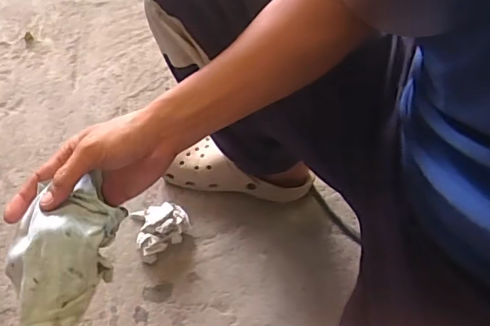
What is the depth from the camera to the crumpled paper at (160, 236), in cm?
79.8
